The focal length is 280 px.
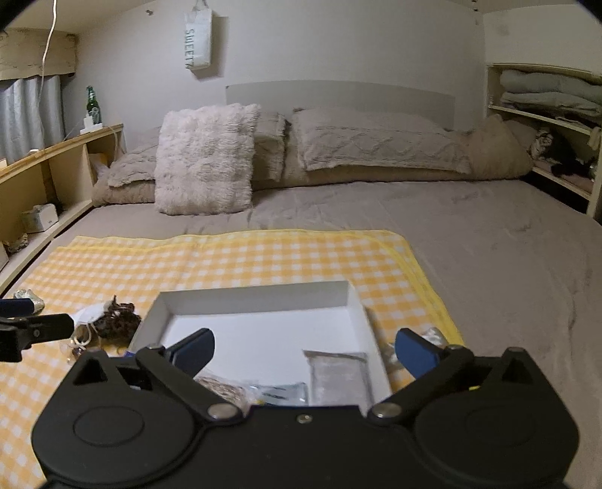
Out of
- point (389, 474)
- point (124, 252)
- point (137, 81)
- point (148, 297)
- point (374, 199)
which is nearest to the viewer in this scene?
point (389, 474)

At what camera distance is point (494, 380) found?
6.1 centimetres

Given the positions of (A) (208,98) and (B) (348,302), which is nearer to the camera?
(B) (348,302)

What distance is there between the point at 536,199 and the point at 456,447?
1.234m

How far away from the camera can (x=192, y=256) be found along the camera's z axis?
0.606 m

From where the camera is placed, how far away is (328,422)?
53 mm

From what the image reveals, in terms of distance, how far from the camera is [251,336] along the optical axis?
1.318 ft

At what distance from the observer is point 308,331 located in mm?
408

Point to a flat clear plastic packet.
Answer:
[336, 376]

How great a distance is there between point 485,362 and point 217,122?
0.902 m

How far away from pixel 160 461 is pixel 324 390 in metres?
0.284

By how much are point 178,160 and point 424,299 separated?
2.593 feet

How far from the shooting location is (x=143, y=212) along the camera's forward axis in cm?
85.5

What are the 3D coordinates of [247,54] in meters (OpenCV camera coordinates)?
(-0.271, -0.933, 0.987)

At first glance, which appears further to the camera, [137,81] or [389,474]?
[137,81]

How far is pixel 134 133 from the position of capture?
3.618 ft

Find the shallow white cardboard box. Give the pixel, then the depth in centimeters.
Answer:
(260,301), 43.7 centimeters

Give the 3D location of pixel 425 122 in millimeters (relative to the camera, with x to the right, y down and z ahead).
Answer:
(529, -628, 1074)

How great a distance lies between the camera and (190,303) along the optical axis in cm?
43.1
